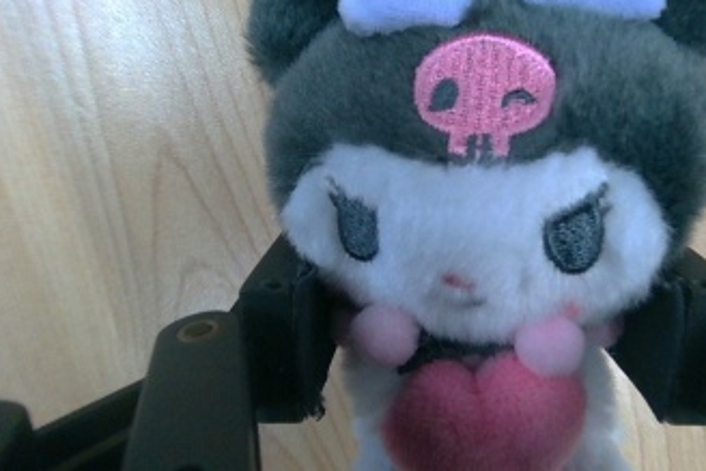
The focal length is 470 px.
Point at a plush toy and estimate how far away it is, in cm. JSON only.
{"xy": [493, 136], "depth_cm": 6.5}
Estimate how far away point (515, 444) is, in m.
0.07
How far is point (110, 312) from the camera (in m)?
0.12
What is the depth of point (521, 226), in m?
0.07
